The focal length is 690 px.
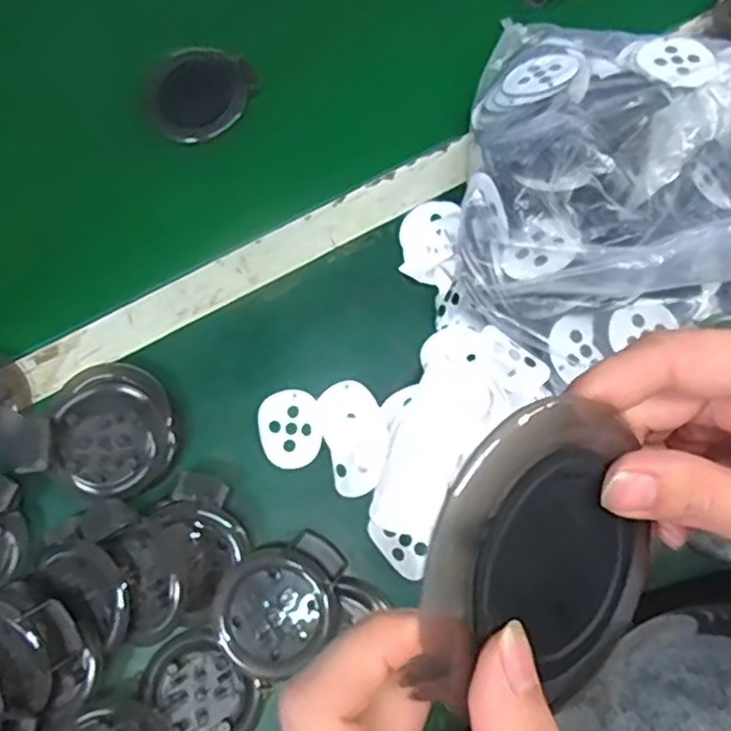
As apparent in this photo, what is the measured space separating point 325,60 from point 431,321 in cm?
43.2

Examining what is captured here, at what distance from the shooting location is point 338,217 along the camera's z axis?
0.594 m

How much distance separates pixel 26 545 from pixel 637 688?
1.504ft

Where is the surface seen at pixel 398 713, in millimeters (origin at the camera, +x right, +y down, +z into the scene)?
(8, 84, 167)

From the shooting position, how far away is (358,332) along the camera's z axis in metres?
0.582

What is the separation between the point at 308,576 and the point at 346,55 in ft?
2.052

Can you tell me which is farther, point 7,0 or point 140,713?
point 7,0

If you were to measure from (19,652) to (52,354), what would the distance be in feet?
0.754

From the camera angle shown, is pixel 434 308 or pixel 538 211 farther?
pixel 434 308

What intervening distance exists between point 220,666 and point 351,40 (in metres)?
0.696

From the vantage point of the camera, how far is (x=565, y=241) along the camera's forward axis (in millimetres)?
515

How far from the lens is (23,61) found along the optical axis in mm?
759

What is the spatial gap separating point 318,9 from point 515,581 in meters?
0.788

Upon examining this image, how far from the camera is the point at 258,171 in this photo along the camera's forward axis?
0.897m

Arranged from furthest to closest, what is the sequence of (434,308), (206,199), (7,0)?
1. (206,199)
2. (7,0)
3. (434,308)

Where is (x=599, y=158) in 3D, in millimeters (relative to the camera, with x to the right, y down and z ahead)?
(178, -157, 525)

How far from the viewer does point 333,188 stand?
0.928 metres

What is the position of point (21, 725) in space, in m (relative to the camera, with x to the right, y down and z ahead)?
(-0.245, 0.256, 0.491)

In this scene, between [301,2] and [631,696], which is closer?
[631,696]

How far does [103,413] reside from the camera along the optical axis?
0.533m

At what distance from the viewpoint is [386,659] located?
0.158 metres

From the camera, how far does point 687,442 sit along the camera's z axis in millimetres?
219

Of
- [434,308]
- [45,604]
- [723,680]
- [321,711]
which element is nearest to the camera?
[321,711]
